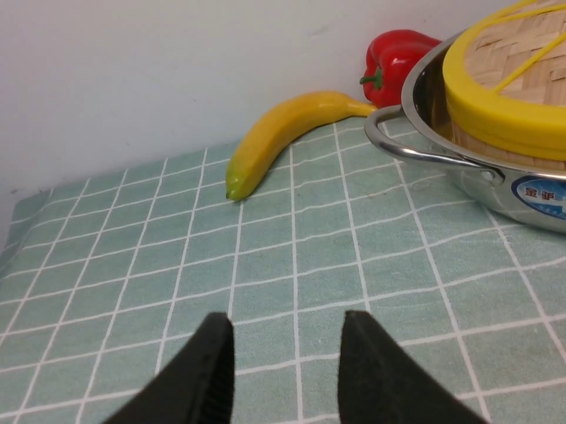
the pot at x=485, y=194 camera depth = 34.8 cm.
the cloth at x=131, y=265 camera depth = 45.9 cm.
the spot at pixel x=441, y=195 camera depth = 41.6 cm.
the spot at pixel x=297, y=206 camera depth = 46.0 cm.
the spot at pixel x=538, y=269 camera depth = 32.9 cm.
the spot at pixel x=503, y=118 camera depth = 31.9 cm.
